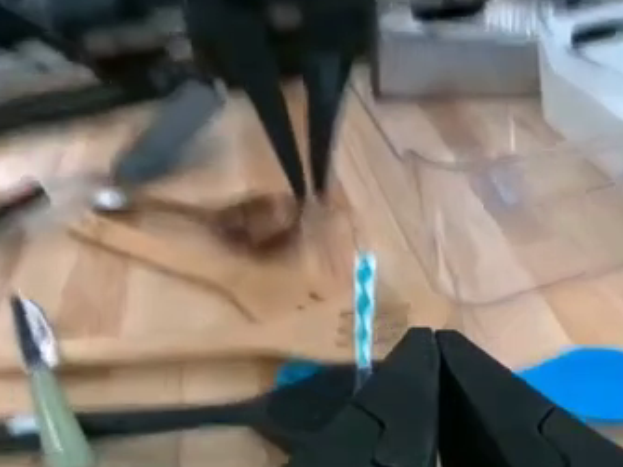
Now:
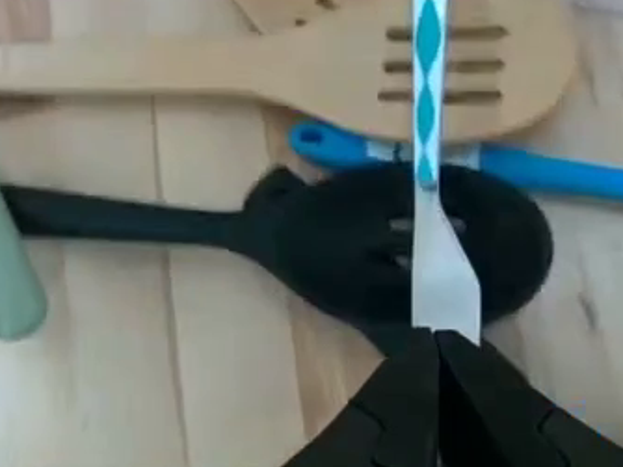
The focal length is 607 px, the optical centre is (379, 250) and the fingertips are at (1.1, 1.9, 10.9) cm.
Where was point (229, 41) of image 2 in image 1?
[239, 328]
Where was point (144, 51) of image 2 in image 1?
[182, 336]
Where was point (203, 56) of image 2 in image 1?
[221, 336]
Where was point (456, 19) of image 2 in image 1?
[379, 299]
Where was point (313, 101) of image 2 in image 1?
[291, 348]
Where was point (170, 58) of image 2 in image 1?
[200, 336]
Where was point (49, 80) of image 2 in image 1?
[114, 355]
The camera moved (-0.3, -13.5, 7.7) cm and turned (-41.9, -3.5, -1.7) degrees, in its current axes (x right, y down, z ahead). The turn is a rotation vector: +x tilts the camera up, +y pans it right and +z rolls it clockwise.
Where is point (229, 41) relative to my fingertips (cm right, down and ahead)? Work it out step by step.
Match in image 1: (239, 328)
Lens distortion: small
With the camera's turn undone = (239, 328) rotated by (41.9, 3.5, 1.7) degrees = (260, -171)
Parallax in y = -171 − 41 = -212 px
Pixels from centre = -171 − 250 = -421 px
Depth = (focal length × move down − pixels from centre × move ahead) / parallax = (607 × (-13.5) − (-421) × 7.7) / (-212) = (-8194.5 − (-3241.7)) / (-212) = -4952.8 / (-212) = 23.4 cm
Right of the camera = (x − centre x) × depth / focal length = (229 − 379) × 23.4 / 607 = -5.8 cm
Down from the camera = (y − centre y) × depth / focal length = (41 − 250) × 23.4 / 607 = -8.1 cm
Offset = (right, down, depth) − fingertips = (-5.8, -8.1, 23.4) − (1.1, 1.9, 10.9) = (-6.9, -10.0, 12.5) cm
Between the fingers? no
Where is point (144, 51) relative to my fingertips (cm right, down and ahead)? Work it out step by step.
Match in image 1: (182, 336)
Lens distortion: small
With the camera's turn undone = (182, 336) rotated by (41.9, 3.5, 1.7) degrees = (195, -161)
Parallax in y = -161 − 51 = -212 px
Pixels from centre = -161 − 250 = -411 px
Depth = (focal length × move down − pixels from centre × move ahead) / parallax = (607 × (-13.5) − (-411) × 7.7) / (-212) = (-8194.5 − (-3164.7)) / (-212) = -5029.8 / (-212) = 23.7 cm
Right of the camera = (x − centre x) × depth / focal length = (144 − 379) × 23.7 / 607 = -9.2 cm
Down from the camera = (y − centre y) × depth / focal length = (51 − 250) × 23.7 / 607 = -7.8 cm
Offset = (right, down, depth) − fingertips = (-9.2, -7.8, 23.7) − (1.1, 1.9, 10.9) = (-10.3, -9.7, 12.8) cm
Between the fingers? no
